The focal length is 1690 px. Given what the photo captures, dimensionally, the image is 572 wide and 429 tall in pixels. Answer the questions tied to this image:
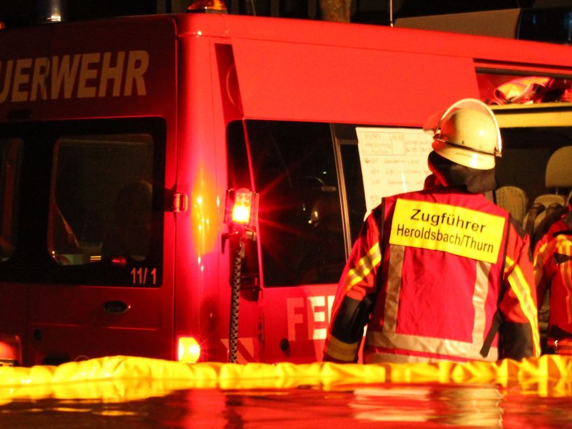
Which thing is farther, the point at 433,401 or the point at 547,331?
the point at 547,331

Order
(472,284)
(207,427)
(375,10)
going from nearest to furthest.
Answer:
(207,427) → (472,284) → (375,10)

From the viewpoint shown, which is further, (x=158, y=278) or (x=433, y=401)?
(x=158, y=278)

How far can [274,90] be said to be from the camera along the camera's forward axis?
24.3 feet

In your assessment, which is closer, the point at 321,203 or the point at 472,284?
the point at 472,284

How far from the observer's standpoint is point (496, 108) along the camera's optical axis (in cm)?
1172

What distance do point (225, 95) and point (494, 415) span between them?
385 centimetres

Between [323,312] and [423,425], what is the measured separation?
13.4ft

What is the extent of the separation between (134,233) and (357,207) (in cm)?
114

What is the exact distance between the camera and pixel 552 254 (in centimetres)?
689

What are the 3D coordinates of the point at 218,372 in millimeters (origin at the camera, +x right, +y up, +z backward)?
(-163, -379, -4050)

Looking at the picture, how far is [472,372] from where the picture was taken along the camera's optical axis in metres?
4.10

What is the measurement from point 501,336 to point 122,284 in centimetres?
211

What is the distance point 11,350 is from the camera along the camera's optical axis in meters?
7.59

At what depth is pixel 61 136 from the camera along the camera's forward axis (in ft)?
24.8

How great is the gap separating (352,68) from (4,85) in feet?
5.31

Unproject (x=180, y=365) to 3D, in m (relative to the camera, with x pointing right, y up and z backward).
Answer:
(-0.25, -0.36, -4.05)

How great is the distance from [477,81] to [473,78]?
44 centimetres

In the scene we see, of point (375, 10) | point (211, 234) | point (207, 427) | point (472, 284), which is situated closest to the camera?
point (207, 427)

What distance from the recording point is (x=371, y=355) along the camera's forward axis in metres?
5.52

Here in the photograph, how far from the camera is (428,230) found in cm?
547

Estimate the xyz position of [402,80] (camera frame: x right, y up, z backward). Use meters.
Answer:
(0.57, 0.65, -8.22)

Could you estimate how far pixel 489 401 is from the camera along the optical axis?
12.2ft
